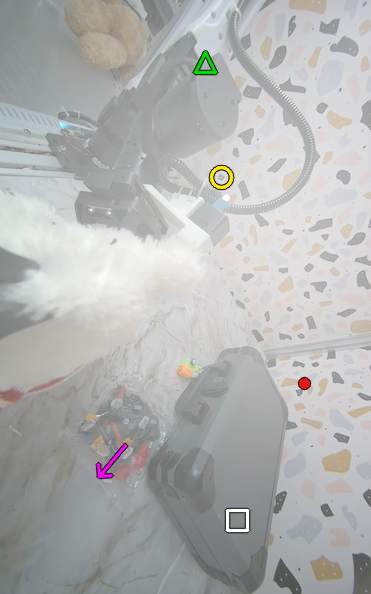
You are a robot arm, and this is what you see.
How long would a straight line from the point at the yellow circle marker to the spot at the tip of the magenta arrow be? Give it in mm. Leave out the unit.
757
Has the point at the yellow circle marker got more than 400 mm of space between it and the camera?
Yes.
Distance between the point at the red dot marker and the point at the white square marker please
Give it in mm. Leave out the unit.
457
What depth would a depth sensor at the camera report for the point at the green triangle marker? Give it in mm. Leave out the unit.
176
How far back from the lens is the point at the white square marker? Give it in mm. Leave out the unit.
297
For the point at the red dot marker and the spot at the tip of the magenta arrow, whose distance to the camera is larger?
point at the red dot marker
